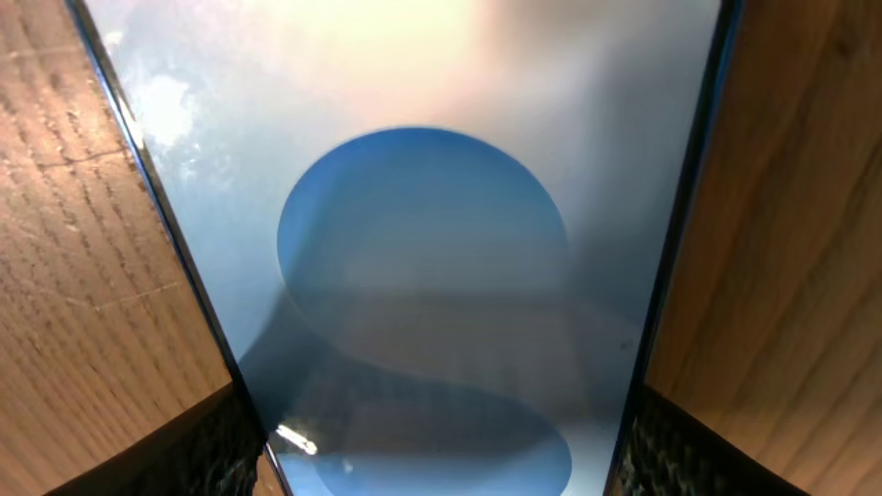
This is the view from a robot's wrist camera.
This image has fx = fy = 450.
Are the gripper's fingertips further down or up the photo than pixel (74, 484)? Up.
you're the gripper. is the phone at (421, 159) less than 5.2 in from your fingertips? Yes.
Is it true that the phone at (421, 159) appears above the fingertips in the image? Yes.
